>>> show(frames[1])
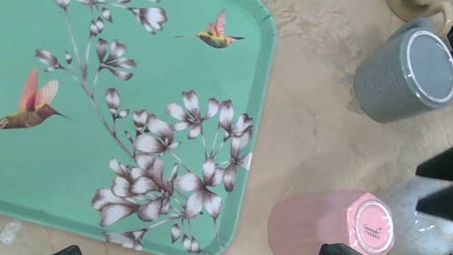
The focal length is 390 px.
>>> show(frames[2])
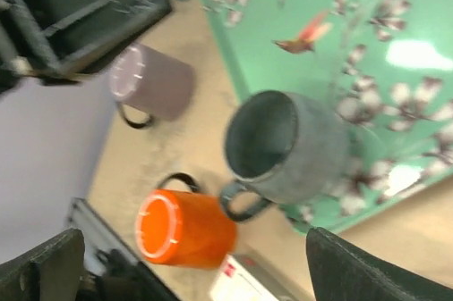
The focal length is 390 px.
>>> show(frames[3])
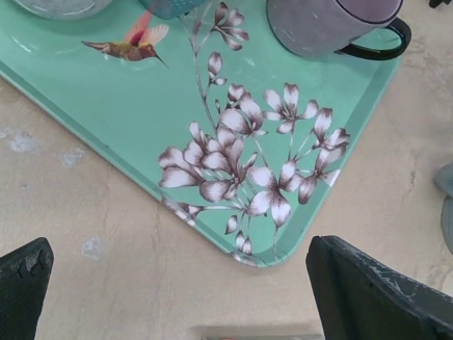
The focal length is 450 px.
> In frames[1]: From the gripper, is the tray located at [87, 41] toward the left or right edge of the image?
left
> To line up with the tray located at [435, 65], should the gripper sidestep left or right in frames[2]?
right
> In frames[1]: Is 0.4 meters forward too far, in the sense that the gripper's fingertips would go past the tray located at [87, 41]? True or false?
true
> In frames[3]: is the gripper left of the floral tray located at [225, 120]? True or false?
true
